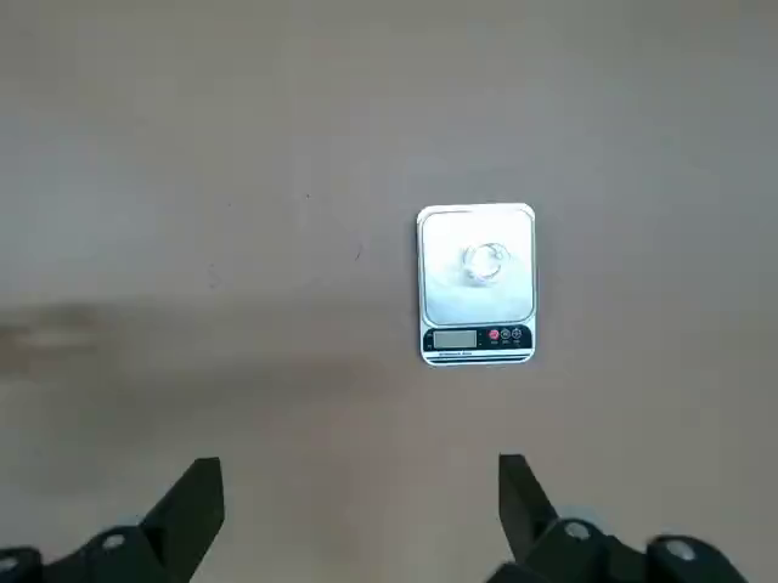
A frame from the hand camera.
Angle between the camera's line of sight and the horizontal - 84 degrees
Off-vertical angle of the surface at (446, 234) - 90 degrees
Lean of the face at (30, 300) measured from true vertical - 90 degrees
